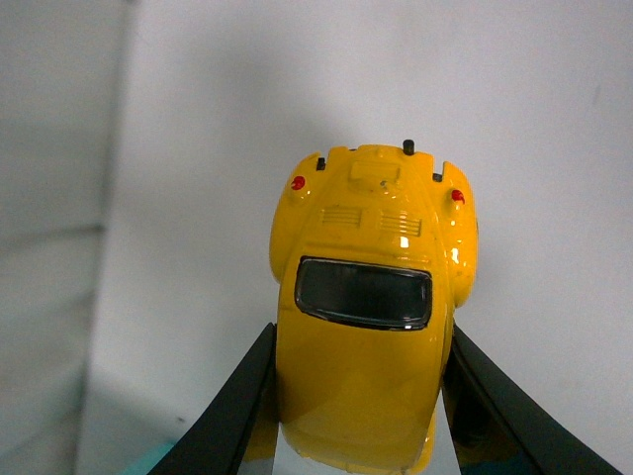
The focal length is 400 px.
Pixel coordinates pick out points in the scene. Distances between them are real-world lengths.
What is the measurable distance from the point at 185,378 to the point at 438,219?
20.2 centimetres

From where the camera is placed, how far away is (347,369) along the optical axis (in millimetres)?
78

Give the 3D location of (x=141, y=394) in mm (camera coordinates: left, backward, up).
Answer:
(110, -248, -95)

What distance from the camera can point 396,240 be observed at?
0.253ft

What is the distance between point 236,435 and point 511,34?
17.1 cm

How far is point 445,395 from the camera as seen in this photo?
87mm

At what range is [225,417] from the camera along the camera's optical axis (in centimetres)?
6.7

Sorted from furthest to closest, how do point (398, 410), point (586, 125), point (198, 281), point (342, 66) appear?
1. point (198, 281)
2. point (342, 66)
3. point (586, 125)
4. point (398, 410)

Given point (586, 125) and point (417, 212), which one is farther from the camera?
point (586, 125)

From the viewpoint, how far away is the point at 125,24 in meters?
0.20

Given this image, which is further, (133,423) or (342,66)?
(133,423)

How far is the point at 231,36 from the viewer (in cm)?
19.3

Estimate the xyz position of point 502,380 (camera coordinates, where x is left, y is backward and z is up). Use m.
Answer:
(-0.036, -0.076, -0.027)

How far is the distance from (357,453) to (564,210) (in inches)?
5.13

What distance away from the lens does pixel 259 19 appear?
187mm

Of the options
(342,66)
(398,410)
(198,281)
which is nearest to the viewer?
(398,410)

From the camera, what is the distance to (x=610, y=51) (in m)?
0.14

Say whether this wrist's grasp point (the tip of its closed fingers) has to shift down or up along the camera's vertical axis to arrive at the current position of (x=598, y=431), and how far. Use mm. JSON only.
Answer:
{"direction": "down", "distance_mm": 57}

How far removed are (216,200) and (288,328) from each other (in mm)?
144

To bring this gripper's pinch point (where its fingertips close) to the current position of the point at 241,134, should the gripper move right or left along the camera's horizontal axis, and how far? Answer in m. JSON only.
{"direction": "left", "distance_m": 0.046}

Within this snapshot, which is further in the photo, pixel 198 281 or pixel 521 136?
pixel 198 281

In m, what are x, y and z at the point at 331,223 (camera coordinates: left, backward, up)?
(-0.003, -0.081, 0.004)

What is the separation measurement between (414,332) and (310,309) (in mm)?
21

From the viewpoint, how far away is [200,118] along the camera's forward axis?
206 millimetres

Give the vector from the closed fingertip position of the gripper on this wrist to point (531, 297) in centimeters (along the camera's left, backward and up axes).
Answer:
(-8.2, -6.3, -0.1)

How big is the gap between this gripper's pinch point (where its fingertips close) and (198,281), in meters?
0.14

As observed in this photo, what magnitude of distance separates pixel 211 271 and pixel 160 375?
0.258 ft
